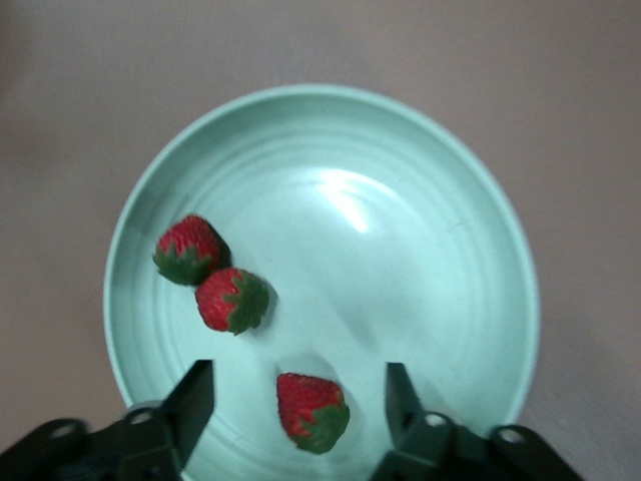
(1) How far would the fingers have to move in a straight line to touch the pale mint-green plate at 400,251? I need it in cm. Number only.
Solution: 7.8
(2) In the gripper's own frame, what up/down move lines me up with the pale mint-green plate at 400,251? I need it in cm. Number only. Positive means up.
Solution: 5.7
